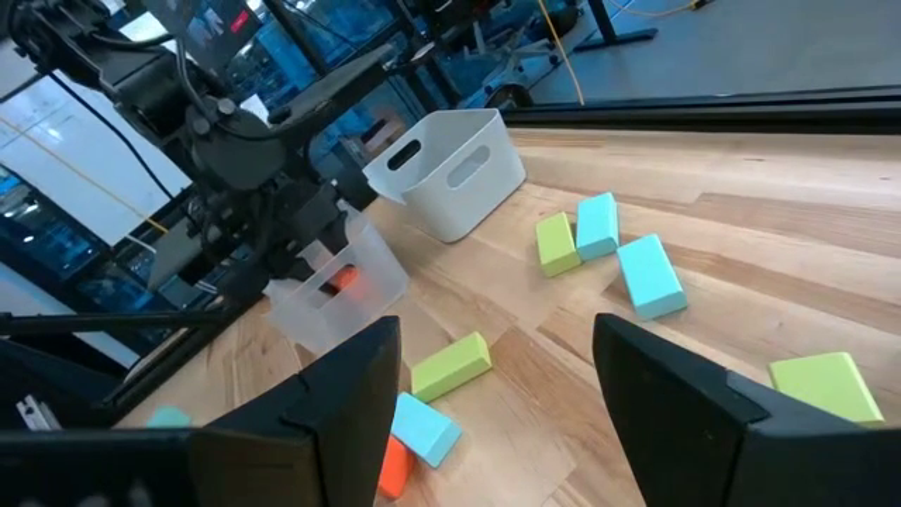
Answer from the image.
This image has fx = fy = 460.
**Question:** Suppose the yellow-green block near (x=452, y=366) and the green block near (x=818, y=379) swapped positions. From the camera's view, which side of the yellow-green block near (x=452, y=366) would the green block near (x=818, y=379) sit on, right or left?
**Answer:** Left

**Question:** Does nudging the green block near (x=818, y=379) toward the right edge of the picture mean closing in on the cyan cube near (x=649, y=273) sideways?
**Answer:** No

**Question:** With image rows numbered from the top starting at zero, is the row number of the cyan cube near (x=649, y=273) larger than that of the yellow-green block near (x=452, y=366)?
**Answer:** No

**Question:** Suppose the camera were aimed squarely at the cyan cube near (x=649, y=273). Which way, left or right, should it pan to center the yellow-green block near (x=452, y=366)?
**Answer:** Left

